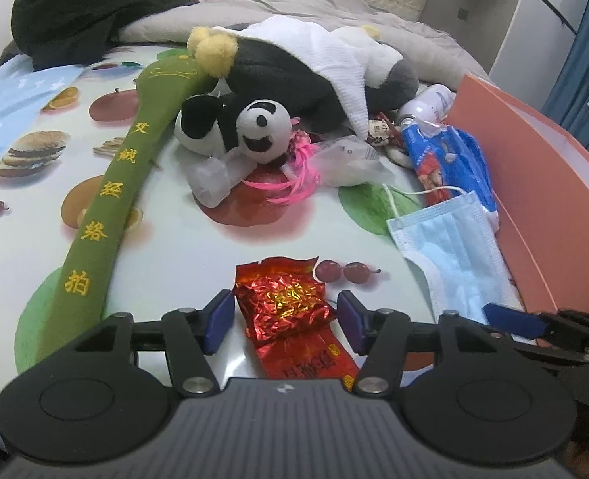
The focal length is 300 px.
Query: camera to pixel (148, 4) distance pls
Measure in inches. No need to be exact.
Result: 17 inches
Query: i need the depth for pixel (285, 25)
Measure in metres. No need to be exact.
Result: 0.27 metres
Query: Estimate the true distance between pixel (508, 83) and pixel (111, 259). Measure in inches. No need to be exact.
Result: 91 inches
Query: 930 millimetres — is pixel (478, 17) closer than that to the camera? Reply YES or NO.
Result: NO
